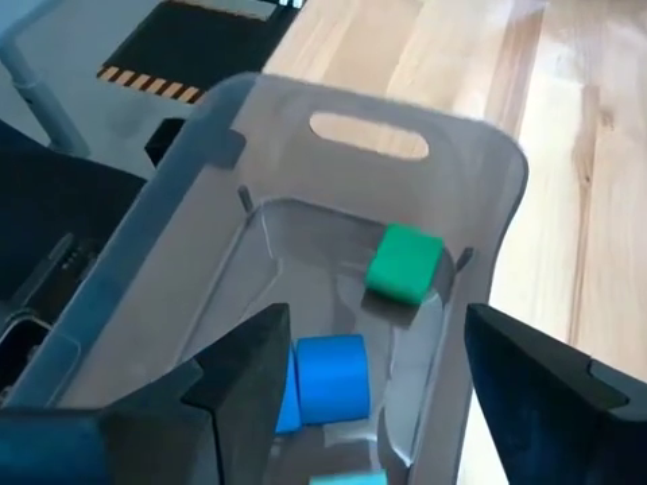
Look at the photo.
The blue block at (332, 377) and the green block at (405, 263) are 6 cm apart.
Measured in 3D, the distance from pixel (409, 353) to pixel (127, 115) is 139 cm.
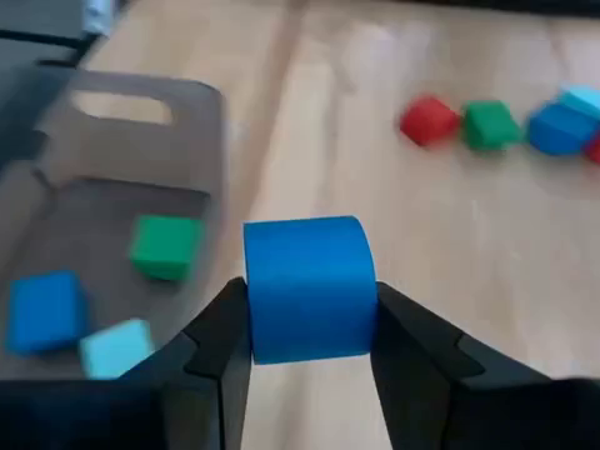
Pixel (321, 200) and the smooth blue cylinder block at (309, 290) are 18 cm apart.
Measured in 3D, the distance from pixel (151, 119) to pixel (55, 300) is 17 cm.
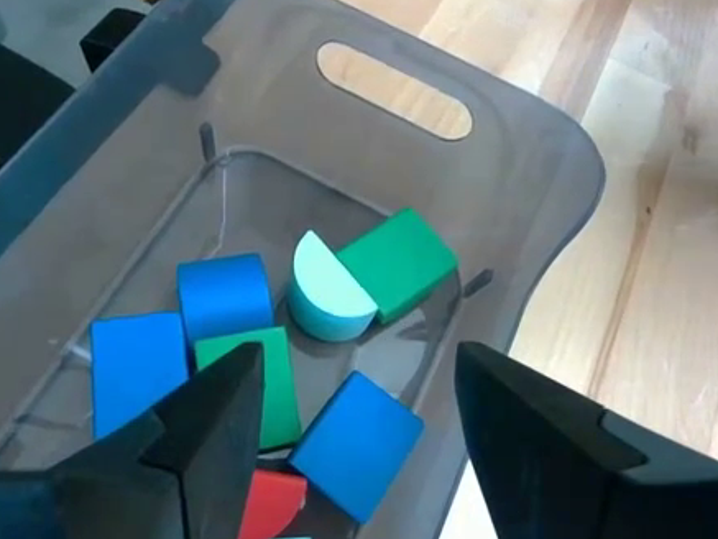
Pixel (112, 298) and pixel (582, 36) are 28 cm apart.
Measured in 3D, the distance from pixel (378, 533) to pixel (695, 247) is 19 cm.
